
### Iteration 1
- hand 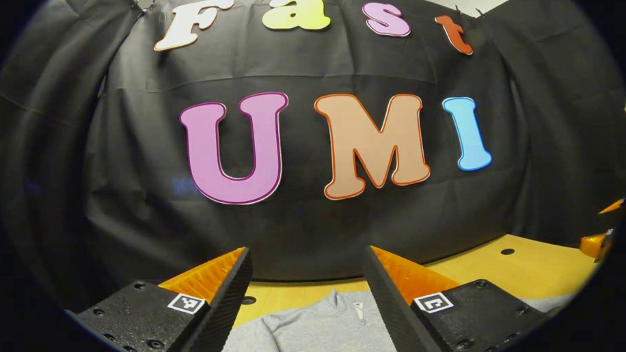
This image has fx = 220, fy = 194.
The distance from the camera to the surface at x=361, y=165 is 22.6 inches.
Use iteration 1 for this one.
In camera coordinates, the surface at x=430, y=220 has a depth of 22.8 inches.

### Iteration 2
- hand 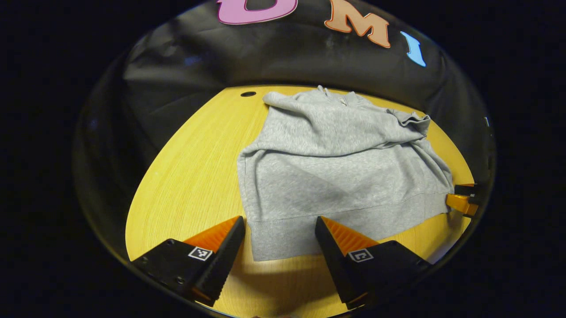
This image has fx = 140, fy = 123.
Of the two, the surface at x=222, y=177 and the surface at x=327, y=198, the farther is the surface at x=222, y=177.
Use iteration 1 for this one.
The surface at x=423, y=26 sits 23.1 inches from the camera.
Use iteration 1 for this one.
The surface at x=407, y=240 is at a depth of 23.4 inches.
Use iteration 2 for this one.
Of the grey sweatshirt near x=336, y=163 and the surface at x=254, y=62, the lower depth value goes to the grey sweatshirt near x=336, y=163.
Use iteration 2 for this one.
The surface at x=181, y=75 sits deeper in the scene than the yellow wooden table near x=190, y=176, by 6.0 inches.
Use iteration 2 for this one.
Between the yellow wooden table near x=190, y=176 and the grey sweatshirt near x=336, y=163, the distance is 8.9 inches.
